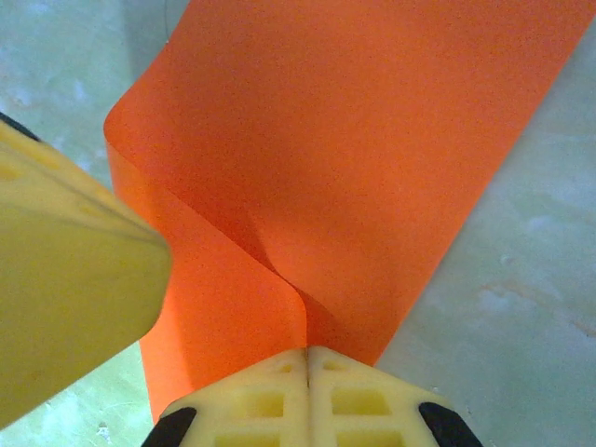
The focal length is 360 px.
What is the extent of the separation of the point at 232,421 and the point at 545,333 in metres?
0.072

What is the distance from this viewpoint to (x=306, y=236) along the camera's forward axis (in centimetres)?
9.6

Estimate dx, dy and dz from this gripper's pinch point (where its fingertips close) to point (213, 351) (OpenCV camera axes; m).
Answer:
(-0.026, 0.000, 0.009)

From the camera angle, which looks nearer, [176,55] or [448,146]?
[448,146]

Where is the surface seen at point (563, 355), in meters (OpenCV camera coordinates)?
(0.060, 0.030, 0.081)

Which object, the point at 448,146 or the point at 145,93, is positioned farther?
the point at 145,93

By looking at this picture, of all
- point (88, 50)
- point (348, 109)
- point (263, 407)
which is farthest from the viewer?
point (88, 50)

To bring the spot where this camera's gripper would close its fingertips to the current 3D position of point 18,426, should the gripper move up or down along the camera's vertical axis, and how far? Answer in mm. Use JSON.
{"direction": "down", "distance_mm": 32}

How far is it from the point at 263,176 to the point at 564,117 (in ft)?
0.242

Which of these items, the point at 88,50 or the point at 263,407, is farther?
the point at 88,50

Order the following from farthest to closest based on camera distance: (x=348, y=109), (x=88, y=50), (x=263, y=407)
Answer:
(x=88, y=50) > (x=348, y=109) > (x=263, y=407)

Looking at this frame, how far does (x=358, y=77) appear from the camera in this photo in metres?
0.093

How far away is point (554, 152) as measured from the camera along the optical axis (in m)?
0.082

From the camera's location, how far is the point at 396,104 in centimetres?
9.0

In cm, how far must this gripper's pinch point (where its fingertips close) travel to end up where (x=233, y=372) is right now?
2.2

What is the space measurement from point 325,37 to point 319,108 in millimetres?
19

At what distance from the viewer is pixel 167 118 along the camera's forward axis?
4.23 inches

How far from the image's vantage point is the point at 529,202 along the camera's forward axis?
84 millimetres

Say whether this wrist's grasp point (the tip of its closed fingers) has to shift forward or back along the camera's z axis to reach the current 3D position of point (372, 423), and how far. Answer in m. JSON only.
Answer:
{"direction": "back", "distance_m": 0.034}

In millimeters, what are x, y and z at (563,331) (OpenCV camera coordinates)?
(60, 24, 81)

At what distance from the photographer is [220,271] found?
0.102 meters

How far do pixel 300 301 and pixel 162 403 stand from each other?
5.4 cm

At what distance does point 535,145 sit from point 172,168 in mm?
95

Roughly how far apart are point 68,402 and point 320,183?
0.109m

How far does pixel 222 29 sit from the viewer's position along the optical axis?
0.341 feet

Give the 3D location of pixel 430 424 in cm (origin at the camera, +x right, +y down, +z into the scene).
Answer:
(2.1, 3.2, 5.8)

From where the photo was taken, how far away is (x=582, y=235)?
81 mm
